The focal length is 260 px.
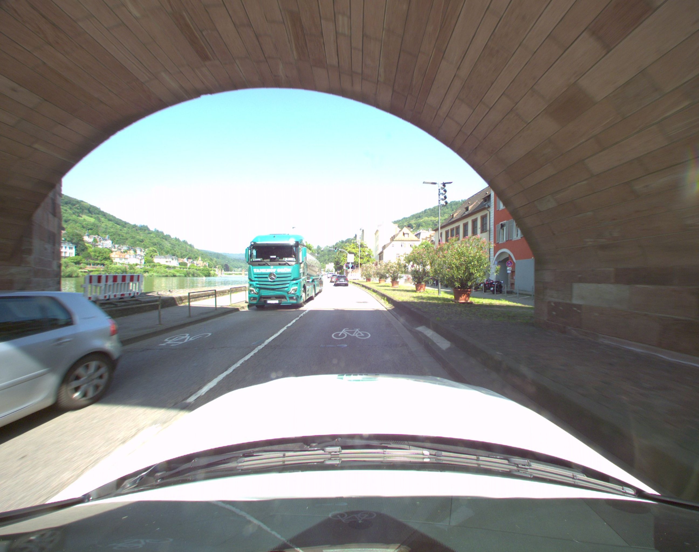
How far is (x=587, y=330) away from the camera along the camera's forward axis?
4466 millimetres

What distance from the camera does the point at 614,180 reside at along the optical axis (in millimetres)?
3431

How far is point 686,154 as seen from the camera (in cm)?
269

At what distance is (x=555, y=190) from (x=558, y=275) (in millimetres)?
1727

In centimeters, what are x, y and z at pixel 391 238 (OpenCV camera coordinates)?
(1108, -1063, 7722)

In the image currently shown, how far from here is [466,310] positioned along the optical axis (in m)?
8.59

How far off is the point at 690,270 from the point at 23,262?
1209cm

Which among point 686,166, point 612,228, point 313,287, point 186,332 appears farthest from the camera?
point 313,287

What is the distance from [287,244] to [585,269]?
10812 mm

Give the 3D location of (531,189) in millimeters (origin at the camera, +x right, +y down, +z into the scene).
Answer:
(3217, -1530, 4743)

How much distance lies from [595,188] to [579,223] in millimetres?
710

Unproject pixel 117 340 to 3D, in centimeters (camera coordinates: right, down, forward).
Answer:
(-329, 91, 364)

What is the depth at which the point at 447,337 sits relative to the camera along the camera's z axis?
537cm

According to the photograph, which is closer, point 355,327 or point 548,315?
point 548,315

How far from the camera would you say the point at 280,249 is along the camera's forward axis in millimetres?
12681

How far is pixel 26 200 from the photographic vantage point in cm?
551

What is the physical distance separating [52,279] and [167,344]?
4.94m

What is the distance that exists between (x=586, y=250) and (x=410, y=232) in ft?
228

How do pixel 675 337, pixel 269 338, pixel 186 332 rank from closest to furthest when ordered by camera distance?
pixel 675 337
pixel 269 338
pixel 186 332

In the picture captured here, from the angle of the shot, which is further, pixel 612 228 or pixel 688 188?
pixel 612 228

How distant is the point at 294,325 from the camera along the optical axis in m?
8.27

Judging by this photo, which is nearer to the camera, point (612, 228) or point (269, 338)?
point (612, 228)

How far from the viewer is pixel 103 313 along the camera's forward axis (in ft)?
11.7
